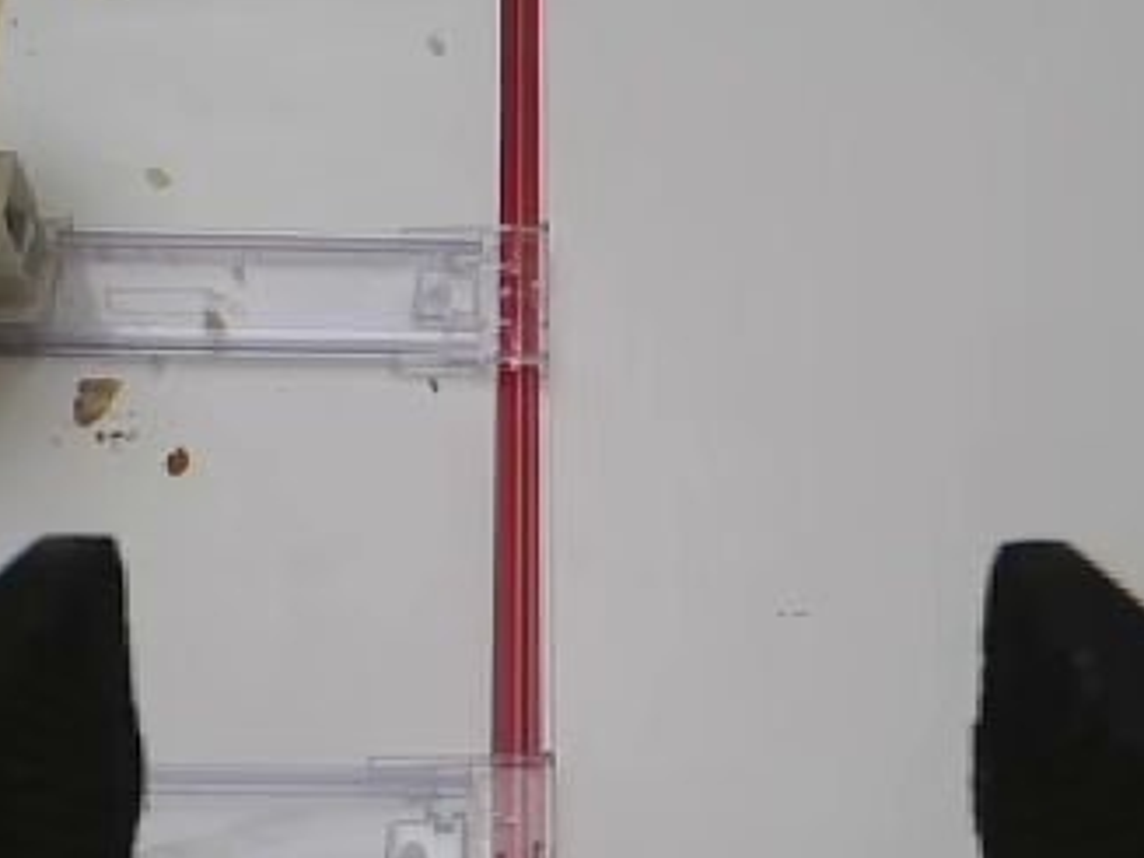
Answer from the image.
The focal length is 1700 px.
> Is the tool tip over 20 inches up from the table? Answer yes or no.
no
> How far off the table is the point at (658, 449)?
0.0 inches
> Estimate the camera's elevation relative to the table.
13.5 inches
